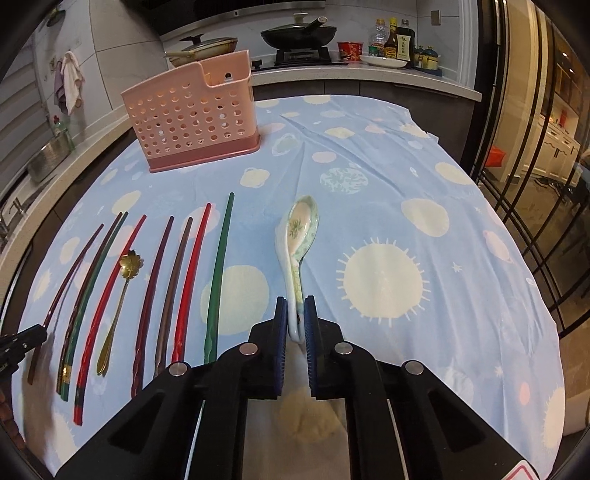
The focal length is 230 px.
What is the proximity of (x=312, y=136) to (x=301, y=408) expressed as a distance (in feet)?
1.069

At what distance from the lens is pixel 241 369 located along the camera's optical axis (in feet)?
0.218

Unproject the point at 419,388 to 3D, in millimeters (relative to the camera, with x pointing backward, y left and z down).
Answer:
(-55, -39, 45)

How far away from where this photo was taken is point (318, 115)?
373 mm

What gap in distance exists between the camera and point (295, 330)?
12.8 cm

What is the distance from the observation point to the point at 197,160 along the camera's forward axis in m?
0.288

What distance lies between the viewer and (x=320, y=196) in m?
0.215

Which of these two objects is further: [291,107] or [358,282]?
[291,107]

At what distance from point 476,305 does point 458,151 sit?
974 mm

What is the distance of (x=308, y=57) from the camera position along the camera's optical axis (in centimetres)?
70.9

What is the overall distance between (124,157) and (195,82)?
1.083ft

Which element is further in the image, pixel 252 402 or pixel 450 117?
pixel 450 117

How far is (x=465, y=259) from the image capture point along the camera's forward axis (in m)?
0.157

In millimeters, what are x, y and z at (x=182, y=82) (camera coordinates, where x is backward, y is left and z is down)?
(-199, 139, -202)

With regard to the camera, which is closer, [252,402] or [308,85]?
[252,402]

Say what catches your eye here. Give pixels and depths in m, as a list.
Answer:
- blue patterned tablecloth (387,184): 0.223 m
- gold flower spoon (122,291): 0.161 m
- white ceramic spoon (301,229): 0.177 m
- pink perforated utensil basket (195,114): 0.240 m

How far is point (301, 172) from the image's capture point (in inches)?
9.63

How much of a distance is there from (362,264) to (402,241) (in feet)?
0.142
